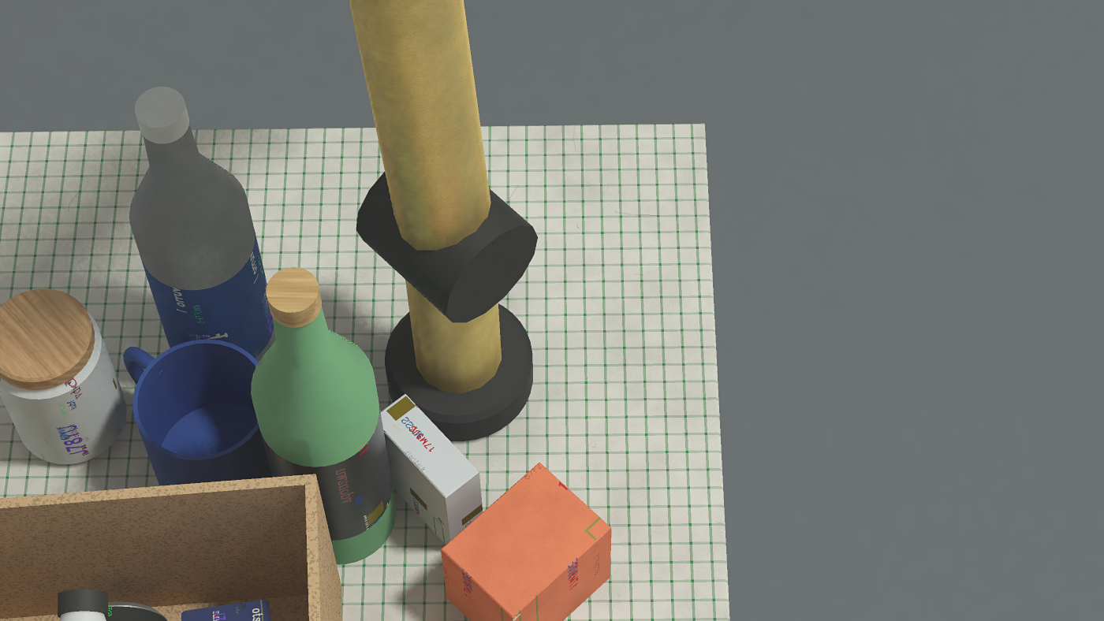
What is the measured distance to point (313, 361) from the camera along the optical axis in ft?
4.36

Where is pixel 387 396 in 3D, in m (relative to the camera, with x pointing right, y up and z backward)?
(-0.116, -0.060, -1.591)

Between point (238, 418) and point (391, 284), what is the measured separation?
0.495 ft

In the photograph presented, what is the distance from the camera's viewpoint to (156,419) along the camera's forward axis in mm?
1544

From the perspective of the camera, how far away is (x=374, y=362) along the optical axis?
5.265 ft

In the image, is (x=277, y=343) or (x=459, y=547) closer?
(x=277, y=343)

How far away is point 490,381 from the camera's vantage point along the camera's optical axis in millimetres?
1557

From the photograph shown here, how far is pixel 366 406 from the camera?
1375 millimetres

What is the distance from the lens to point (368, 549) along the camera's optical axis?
152.2 cm

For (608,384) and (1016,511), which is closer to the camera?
(608,384)

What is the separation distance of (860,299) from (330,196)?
1.14 meters

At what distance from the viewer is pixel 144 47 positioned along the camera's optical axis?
287.7 centimetres

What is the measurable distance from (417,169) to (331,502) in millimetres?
253

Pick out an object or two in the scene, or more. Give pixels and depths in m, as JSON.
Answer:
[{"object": "box", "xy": [528, 554], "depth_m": 1.441}]

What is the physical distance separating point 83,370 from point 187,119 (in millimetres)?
218

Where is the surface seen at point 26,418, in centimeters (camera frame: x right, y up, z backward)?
(-35.0, -7.2, -150.8)

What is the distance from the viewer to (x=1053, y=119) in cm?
280.8

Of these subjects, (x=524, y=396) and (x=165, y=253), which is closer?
(x=165, y=253)
